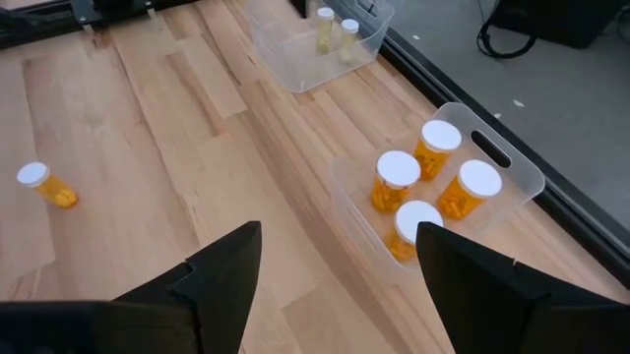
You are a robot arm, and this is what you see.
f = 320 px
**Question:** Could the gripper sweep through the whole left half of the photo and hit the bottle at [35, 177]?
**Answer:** Yes.

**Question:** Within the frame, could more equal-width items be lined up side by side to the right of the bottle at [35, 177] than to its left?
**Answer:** Yes.

